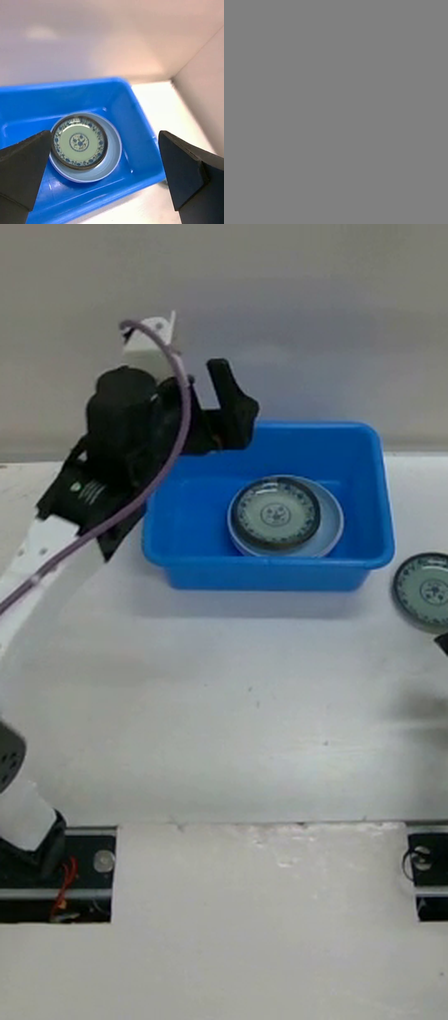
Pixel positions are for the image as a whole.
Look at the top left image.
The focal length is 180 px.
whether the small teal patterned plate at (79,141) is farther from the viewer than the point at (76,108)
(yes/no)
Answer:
No
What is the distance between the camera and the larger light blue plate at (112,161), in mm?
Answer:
500 mm
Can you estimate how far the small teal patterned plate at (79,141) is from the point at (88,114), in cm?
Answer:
8.9 cm
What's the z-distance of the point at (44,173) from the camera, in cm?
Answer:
45.6 cm
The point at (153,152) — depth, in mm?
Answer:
472 mm
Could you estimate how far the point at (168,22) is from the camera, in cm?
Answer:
52.0 cm
